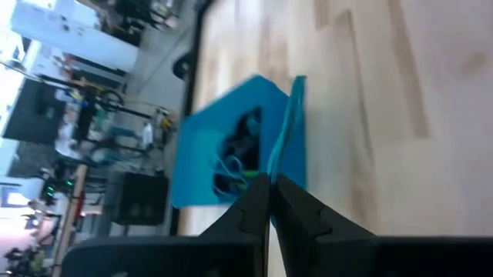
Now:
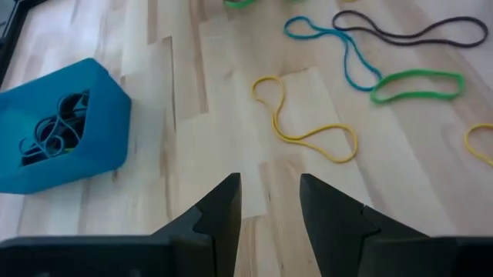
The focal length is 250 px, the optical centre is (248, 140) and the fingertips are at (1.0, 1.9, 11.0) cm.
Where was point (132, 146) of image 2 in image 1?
[312, 175]
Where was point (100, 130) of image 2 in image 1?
[276, 167]
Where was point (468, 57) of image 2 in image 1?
out of view
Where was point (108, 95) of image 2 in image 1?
[280, 115]
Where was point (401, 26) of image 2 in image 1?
out of view
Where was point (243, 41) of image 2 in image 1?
out of view
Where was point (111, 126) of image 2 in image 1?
[287, 156]
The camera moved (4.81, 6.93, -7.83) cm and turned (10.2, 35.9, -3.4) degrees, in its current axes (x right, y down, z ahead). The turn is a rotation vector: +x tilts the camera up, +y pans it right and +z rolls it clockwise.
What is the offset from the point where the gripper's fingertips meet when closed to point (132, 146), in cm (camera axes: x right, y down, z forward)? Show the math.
In image 1: (312, 175)
Lens distortion: small
Corrected for the turn = (312, 175) rotated by (-10.2, -35.9, 3.4) degrees = (144, 225)
Shift in y = 225 - 146 = 79 px
Pixels from centre = 225 - 140 = 85 px
Depth = (focal length · move down - pixels from centre · move ahead) / shift = (250 · 6.93 - 85 · (-7.83)) / 79 = (1732.5 - (-665.55)) / 79 = 2398.05 / 79 = 30.4 cm
Right of the camera = (x - centre x) · depth / focal length = (132 - 248) · 30.4 / 250 = -14.1 cm
Down from the camera = (y - centre y) · depth / focal length = (146 - 140) · 30.4 / 250 = 0.7 cm
Offset = (right, down, depth) - fingertips = (-14.1, 0.7, 30.4) - (1.0, 1.9, 11.0) = (-15.1, -1.2, 19.4) cm
Between the fingers? no
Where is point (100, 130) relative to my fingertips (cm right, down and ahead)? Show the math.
In image 1: (276, 167)
Lens distortion: small
Corrected for the turn = (276, 167) rotated by (-10.2, -35.9, 3.4) degrees = (100, 219)
Shift in y = 219 - 130 = 89 px
Pixels from centre = 219 - 140 = 79 px
Depth = (focal length · move down - pixels from centre · move ahead) / shift = (250 · 6.93 - 79 · (-7.83)) / 89 = (1732.5 - (-618.57)) / 89 = 2351.07 / 89 = 26.4 cm
Right of the camera ≈ -15.8 cm
Down from the camera ≈ -1.1 cm
Offset = (right, down, depth) - fingertips = (-15.8, -1.1, 26.4) - (1.0, 1.9, 11.0) = (-16.8, -3.0, 15.4) cm
Between the fingers? no
